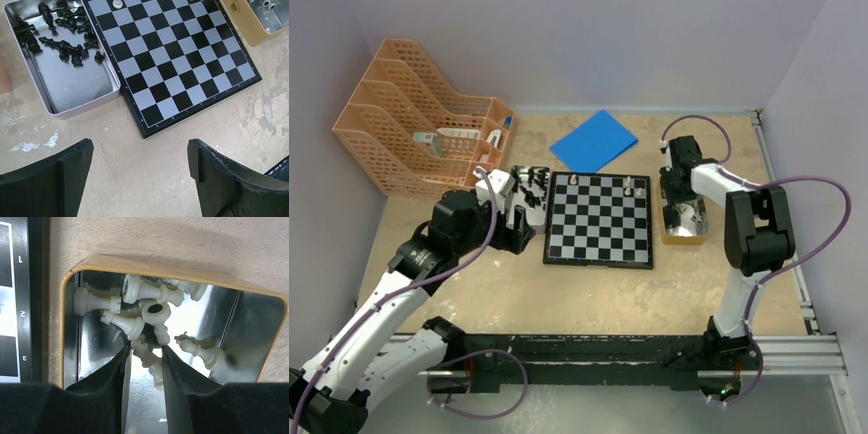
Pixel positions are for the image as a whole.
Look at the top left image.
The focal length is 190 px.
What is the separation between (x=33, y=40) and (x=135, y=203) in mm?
323

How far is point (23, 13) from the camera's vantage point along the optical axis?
33.0 cm

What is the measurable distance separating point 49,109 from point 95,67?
0.349ft

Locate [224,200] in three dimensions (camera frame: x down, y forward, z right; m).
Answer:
(0.039, 0.081, 0.034)

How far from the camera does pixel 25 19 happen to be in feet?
1.118

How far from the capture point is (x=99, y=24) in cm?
35.6

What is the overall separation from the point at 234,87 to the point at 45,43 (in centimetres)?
36.0

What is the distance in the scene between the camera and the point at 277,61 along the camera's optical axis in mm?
432

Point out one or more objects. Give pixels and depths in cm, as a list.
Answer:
- silver tin [76,90]: 34.0 cm
- scuffed beige tabletop [284,103]: 41.4 cm

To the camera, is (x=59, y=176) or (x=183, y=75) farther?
(x=183, y=75)

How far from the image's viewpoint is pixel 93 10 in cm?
35.9

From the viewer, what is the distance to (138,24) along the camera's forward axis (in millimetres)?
369

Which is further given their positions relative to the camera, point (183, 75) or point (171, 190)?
point (183, 75)

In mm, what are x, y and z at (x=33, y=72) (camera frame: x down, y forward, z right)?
(-54, 305, -170)

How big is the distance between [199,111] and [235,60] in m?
0.133

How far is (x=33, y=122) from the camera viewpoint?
1.051 ft

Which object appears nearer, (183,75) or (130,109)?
(130,109)

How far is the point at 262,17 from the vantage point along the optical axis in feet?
1.452
